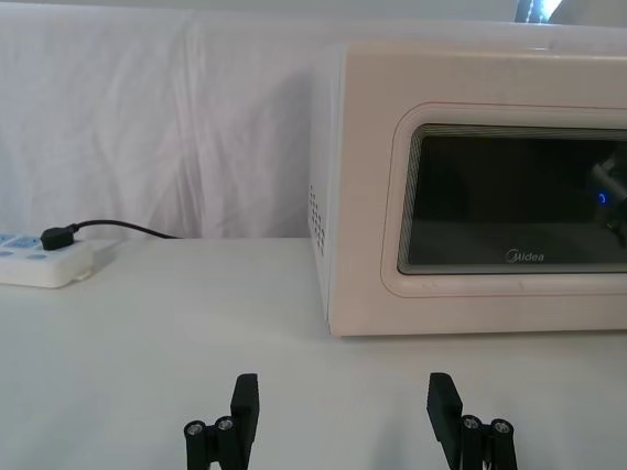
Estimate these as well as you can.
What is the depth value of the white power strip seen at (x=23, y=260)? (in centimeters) Around 47.5 centimeters.
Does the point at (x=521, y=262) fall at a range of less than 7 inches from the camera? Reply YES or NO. NO
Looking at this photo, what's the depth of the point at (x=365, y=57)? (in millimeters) Estimated at 296 millimeters.
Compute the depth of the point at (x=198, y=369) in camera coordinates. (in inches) Around 13.9 inches.
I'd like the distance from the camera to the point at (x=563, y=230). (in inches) Depth: 14.4 inches.
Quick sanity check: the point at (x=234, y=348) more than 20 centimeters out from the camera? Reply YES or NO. YES
